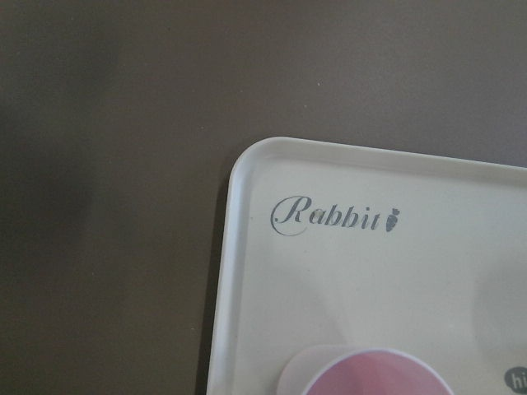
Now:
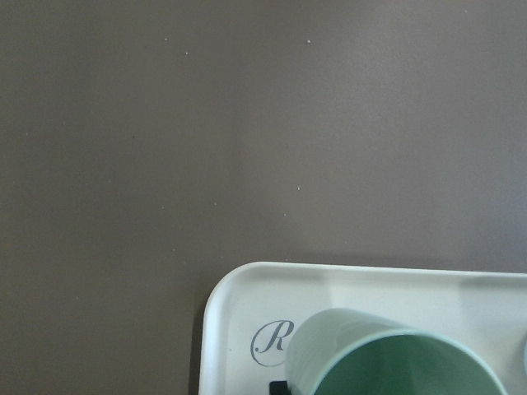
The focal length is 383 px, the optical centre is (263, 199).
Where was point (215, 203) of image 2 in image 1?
[241, 91]
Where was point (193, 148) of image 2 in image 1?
[222, 43]
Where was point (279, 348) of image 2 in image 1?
[298, 220]
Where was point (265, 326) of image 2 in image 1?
[284, 200]
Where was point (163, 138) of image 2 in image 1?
[195, 32]
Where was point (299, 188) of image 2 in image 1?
[318, 84]
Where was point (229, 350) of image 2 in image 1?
[250, 219]
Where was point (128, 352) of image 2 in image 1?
[155, 214]
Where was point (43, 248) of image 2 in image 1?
[80, 116]
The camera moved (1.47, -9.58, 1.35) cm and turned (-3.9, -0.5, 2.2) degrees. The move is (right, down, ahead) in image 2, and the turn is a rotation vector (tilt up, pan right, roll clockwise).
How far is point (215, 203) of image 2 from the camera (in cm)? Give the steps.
Same point in image 1: (241, 91)
Lens distortion: small
With the camera's turn undone = (241, 91) rotated by (3.9, 0.5, -2.2) degrees = (239, 63)
Parallax in y = 63 - 203 = -140 px
Pixels from centre = 63 - 199 = -136 px
Depth = (focal length * move down - pixels from centre * move ahead) / parallax = (383 * (-9.58) - (-136) * 1.35) / (-140) = (-3669.14 - (-183.6)) / (-140) = -3485.54 / (-140) = 24.9 cm
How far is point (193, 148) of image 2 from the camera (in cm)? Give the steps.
Same point in image 1: (222, 43)
Lens distortion: small
With the camera's turn undone = (222, 43) rotated by (3.9, 0.5, -2.2) degrees = (218, 14)
Parallax in y = 14 - 148 = -134 px
Pixels from centre = 14 - 199 = -185 px
Depth = (focal length * move down - pixels from centre * move ahead) / parallax = (383 * (-9.58) - (-185) * 1.35) / (-134) = (-3669.14 - (-249.75)) / (-134) = -3419.39 / (-134) = 25.5 cm
